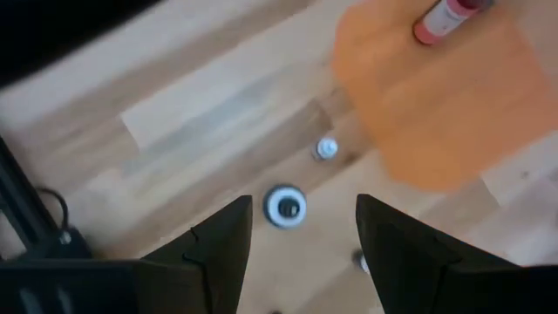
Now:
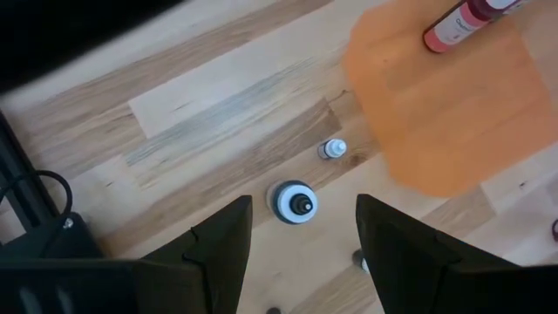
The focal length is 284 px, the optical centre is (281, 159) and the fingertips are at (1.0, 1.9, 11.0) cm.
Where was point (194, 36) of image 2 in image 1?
[183, 42]
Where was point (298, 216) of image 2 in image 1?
[288, 220]
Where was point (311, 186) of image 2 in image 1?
[303, 188]
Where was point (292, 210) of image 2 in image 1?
[281, 215]
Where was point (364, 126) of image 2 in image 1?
[357, 125]
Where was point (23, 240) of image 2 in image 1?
[23, 256]
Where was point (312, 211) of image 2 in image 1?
[300, 215]
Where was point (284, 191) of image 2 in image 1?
[272, 196]
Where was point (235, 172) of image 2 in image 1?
[229, 178]
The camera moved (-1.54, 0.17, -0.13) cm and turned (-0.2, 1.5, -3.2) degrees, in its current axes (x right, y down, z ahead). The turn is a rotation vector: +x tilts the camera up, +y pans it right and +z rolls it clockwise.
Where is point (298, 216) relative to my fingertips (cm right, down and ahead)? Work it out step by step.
In image 1: (288, 220)
Lens distortion: small
Corrected for the turn = (288, 220) rotated by (0.2, -1.5, 3.2) degrees = (277, 219)
Shift in x = 277 - 298 = -21 px
Pixels from centre = 277 - 281 = -4 px
Depth = (focal length · move right - pixels from centre · move ahead) / shift = (284 · (-1.54) - (-4) · (-0.13)) / (-21) = (-437.36 - 0.52) / (-21) = -437.88 / (-21) = 20.9 cm
Right of the camera = (x - centre x) · depth / focal length = (298 - 281) · 20.9 / 284 = 1.3 cm
Down from the camera = (y - centre y) · depth / focal length = (216 - 159) · 20.9 / 284 = 4.2 cm
Offset = (right, down, depth) - fingertips = (1.3, 4.2, 20.9) - (1.0, 1.9, 11.0) = (0.3, 2.3, 9.9) cm
If I closed now, would that point be between the fingertips? no
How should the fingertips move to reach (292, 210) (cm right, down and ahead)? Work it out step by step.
In image 1: (281, 215)
Lens distortion: small
Corrected for the turn = (281, 215) rotated by (0.2, -1.5, 3.2) degrees = (270, 214)
Shift in x = 270 - 292 = -22 px
Pixels from centre = 270 - 281 = -11 px
Depth = (focal length · move right - pixels from centre · move ahead) / shift = (284 · (-1.54) - (-11) · (-0.13)) / (-22) = (-437.36 - 1.43) / (-22) = -438.79 / (-22) = 19.9 cm
Right of the camera = (x - centre x) · depth / focal length = (292 - 281) · 19.9 / 284 = 0.8 cm
Down from the camera = (y - centre y) · depth / focal length = (210 - 159) · 19.9 / 284 = 3.6 cm
Offset = (right, down, depth) - fingertips = (0.8, 3.6, 19.9) - (1.0, 1.9, 11.0) = (-0.2, 1.7, 8.9) cm
If I closed now, would that point be between the fingertips? no
